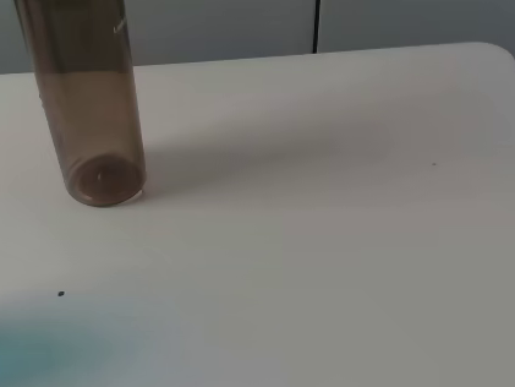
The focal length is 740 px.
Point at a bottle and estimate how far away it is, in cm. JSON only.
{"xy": [72, 15], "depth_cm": 41.0}
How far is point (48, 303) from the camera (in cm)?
46.5
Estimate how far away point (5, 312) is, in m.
0.461
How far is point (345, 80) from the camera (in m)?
0.607
